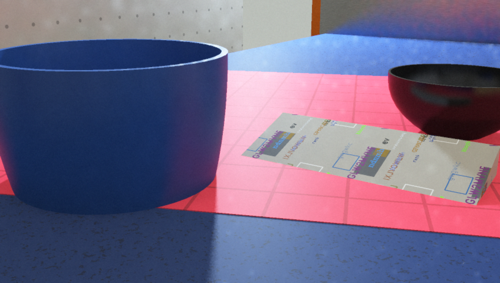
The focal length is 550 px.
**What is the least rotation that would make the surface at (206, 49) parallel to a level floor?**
89 degrees.

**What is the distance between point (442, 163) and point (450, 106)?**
5.6 centimeters.

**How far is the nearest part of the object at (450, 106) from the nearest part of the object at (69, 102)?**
11.9 centimeters.

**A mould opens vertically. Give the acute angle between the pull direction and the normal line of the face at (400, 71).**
87 degrees.

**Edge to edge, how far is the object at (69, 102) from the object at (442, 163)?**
2.0 centimeters.

